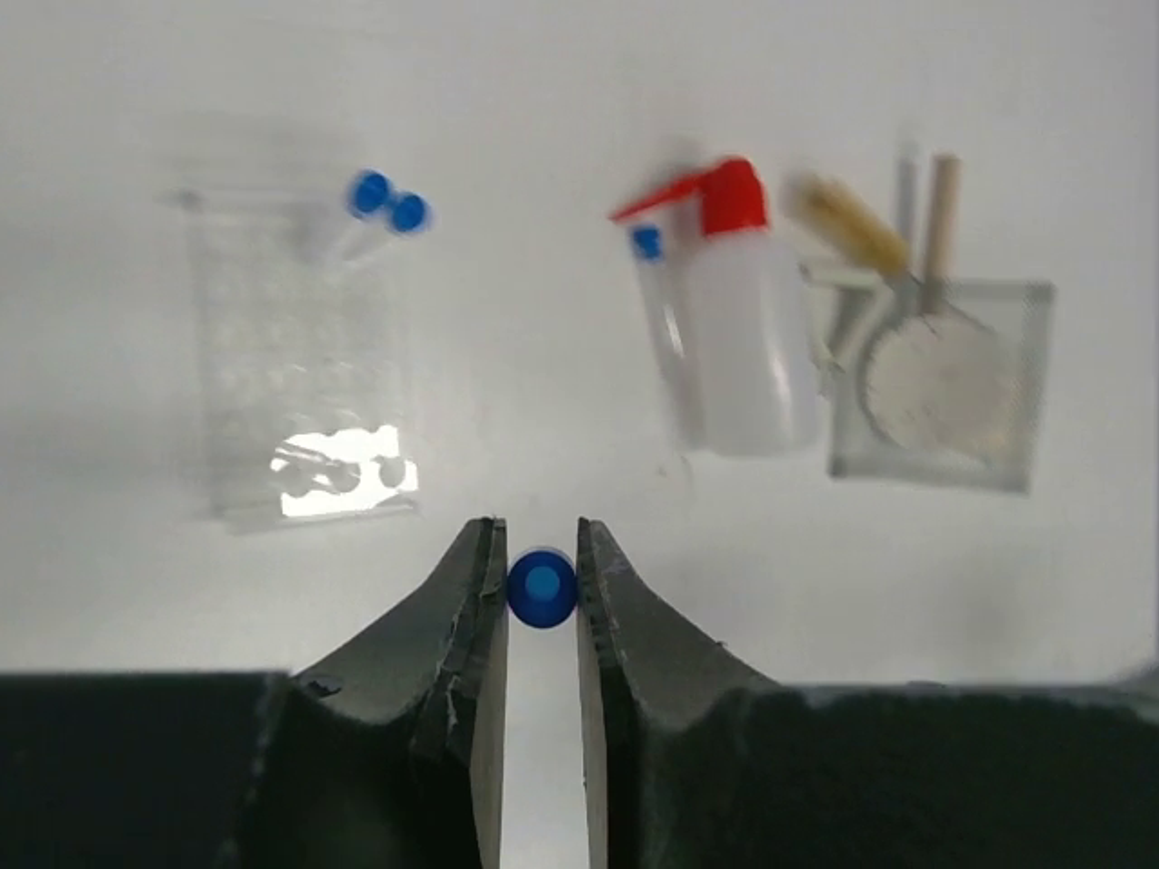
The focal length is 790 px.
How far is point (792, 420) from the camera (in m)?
0.40
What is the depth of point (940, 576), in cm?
53.1
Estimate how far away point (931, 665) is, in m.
0.53
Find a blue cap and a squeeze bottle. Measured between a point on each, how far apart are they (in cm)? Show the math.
Blue cap: at (540, 580), depth ≈ 13.0 cm
Squeeze bottle: at (748, 299), depth ≈ 38.8 cm
Offset across the image ≈ 13.5 cm
Depth offset = 38.8 − 13.0 = 25.8 cm
Total distance = √(offset across the image² + depth offset²) = √(13.5² + 25.8²) = 29.1 cm
